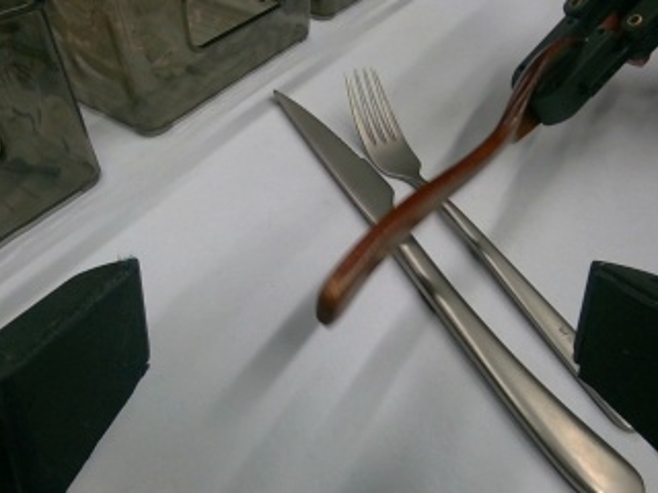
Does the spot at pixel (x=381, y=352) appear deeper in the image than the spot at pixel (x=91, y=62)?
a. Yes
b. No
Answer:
b.
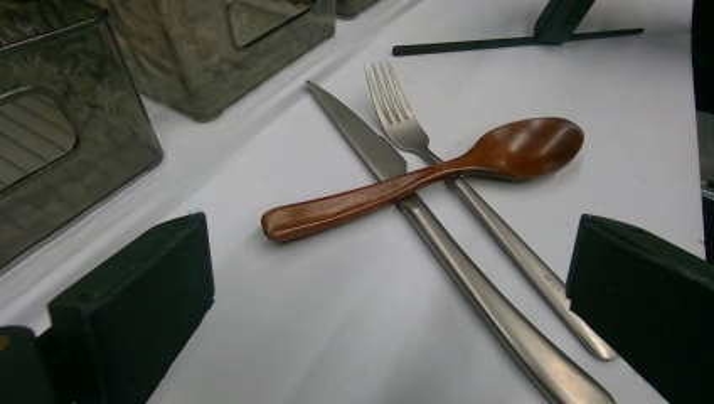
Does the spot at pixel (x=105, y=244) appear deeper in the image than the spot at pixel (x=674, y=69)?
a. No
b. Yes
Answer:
a.
